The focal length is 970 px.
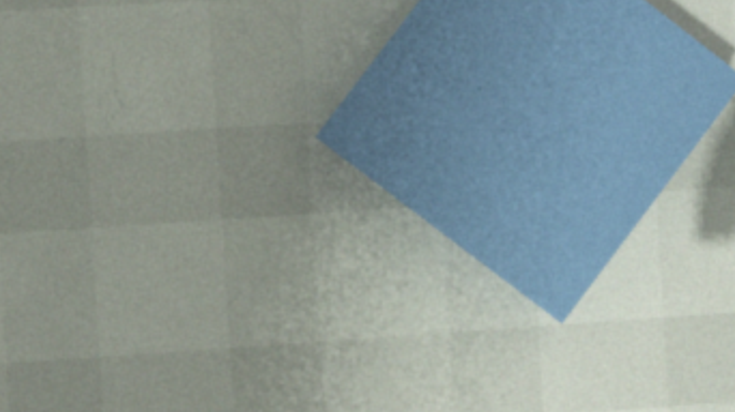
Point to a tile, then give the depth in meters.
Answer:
(531, 108), 0.152 meters

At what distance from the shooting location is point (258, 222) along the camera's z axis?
0.16 meters

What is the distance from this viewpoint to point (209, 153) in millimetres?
160

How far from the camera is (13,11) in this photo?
158 mm

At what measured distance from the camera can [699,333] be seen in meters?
0.16

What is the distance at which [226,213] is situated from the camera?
0.16m

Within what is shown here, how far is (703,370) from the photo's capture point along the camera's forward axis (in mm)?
164

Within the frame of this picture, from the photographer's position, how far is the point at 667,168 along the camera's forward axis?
15.3 centimetres

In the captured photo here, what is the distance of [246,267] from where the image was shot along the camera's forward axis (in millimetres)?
161
